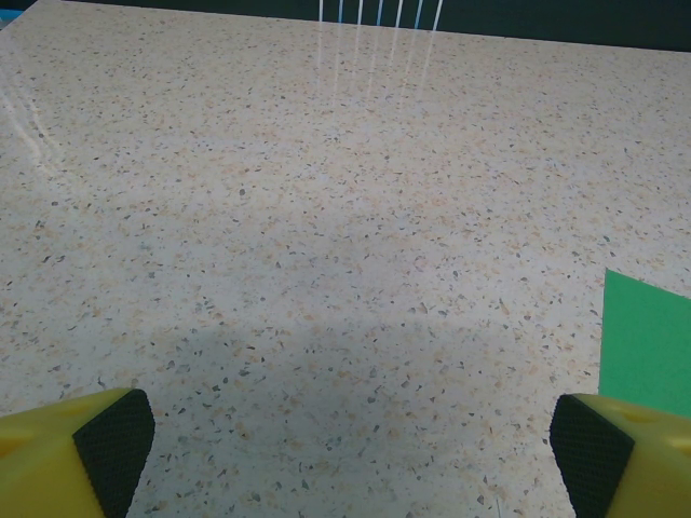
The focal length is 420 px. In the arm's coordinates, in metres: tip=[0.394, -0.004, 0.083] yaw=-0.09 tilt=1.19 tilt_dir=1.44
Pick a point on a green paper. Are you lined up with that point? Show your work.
Green paper: at (646, 318)
Spot straight below the gripper: (331, 490)
Gap right in the picture: about 0.154 m
Gap up in the picture: about 0.079 m
Picture right, in the arm's axes = (cos(yaw), sin(yaw)) = (cos(-0.09), sin(-0.09)) = (0.996, -0.090)
Picture up, in the arm's axes = (-sin(yaw), cos(yaw)) = (0.090, 0.996)
Move = gap right * picture right + gap up * picture up = 0.154 * (0.996, -0.090) + 0.079 * (0.090, 0.996) = (0.160, 0.065) m
Goal = tip + move = (0.394, -0.004) + (0.160, 0.065) = (0.554, 0.061) m
Length of the move = sqrt(0.160^2 + 0.065^2) = 0.173 m
Lined up (within 0.02 m)? 0.173 >= 0.02, so no
